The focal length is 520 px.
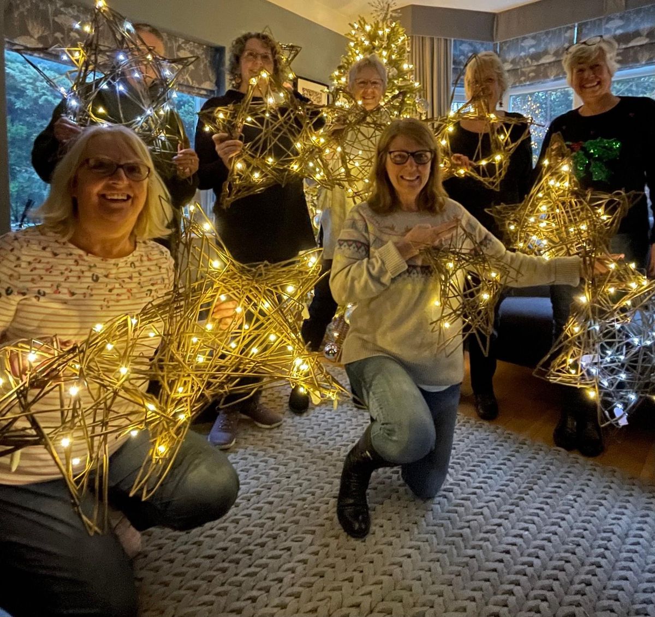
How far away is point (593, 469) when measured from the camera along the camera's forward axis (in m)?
1.86

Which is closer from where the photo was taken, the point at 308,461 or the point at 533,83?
the point at 308,461

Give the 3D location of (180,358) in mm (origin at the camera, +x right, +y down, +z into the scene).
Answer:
(-252, 85, 891)

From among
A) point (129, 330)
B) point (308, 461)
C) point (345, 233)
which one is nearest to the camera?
point (129, 330)

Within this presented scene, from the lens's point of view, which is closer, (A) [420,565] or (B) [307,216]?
(A) [420,565]

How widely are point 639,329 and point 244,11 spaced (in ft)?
11.2

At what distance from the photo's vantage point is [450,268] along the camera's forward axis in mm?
1396

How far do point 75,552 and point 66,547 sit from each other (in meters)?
0.02

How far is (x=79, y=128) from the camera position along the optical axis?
1.28 meters

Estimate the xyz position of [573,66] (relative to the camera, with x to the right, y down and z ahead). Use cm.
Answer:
(94, -93, 200)

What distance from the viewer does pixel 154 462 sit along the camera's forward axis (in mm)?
913

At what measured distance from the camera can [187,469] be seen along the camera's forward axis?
1251mm

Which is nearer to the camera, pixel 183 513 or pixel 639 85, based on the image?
pixel 183 513

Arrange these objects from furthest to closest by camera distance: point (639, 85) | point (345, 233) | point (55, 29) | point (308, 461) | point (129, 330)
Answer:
point (639, 85) > point (55, 29) > point (308, 461) > point (345, 233) > point (129, 330)

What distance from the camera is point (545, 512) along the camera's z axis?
159 centimetres

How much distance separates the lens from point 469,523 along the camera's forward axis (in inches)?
60.1

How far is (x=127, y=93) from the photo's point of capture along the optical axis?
1336mm

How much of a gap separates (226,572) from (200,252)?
2.71 ft

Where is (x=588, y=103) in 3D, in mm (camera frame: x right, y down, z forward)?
(1007, -791, 2012)

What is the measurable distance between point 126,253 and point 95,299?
0.49ft

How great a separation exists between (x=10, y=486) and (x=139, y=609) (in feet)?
1.35

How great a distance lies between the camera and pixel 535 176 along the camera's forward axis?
2070mm

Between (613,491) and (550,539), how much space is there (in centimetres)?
41
